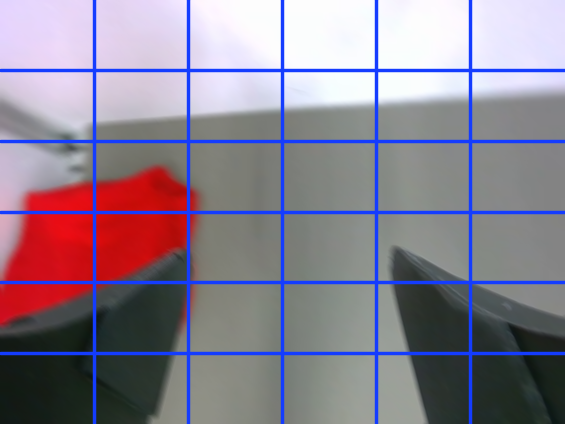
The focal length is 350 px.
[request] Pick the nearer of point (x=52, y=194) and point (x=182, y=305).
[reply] point (x=182, y=305)
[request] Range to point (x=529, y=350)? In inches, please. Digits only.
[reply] 2.4
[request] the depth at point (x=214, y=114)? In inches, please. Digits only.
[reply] 16.9
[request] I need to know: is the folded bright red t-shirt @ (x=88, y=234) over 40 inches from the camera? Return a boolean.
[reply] False
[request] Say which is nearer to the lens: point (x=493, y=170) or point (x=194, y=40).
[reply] point (x=194, y=40)
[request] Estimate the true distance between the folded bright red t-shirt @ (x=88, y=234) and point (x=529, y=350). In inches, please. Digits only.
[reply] 17.1
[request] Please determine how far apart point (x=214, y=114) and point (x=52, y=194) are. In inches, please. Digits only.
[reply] 8.6
